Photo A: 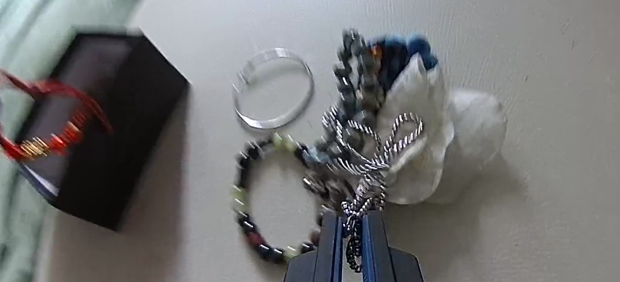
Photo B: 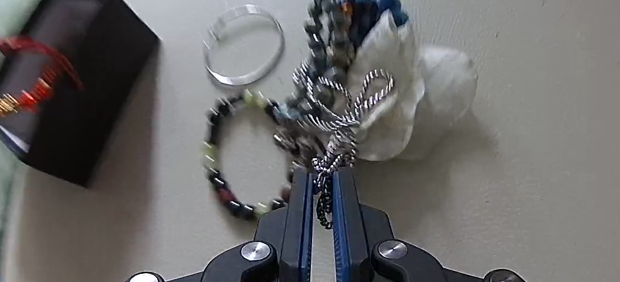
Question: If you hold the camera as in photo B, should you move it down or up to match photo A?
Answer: Up.

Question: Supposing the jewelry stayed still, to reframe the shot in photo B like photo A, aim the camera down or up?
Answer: Up.

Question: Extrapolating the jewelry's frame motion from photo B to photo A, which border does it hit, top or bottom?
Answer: Bottom.

